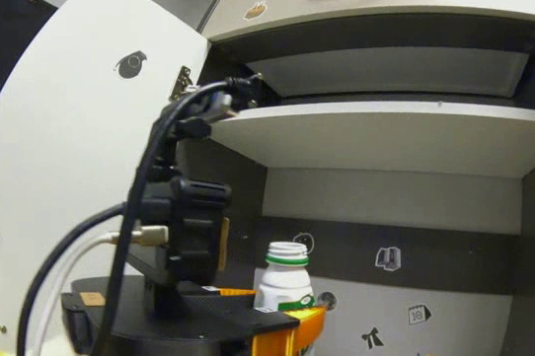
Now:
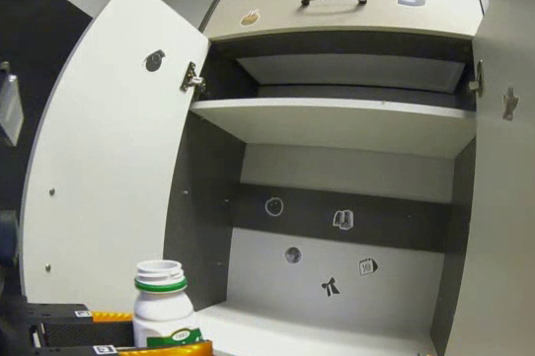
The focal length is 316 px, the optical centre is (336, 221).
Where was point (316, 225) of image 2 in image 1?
[355, 265]
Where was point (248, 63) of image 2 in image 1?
[262, 69]
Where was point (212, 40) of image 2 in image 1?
[212, 41]
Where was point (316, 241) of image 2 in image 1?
[355, 284]
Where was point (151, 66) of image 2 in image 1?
[128, 71]
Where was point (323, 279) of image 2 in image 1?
[363, 329]
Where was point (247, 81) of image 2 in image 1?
[263, 92]
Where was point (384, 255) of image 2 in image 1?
[438, 301]
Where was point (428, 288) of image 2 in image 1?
[493, 337]
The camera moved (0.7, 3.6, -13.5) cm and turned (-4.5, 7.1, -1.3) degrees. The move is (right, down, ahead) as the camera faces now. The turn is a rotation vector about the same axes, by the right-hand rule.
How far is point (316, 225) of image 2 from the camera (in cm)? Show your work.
In image 1: (355, 265)
Lens distortion: too large to triangulate
Depth: about 70.1 cm
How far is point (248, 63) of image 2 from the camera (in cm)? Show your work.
In image 1: (262, 69)
Lens distortion: too large to triangulate
Depth: about 60.9 cm
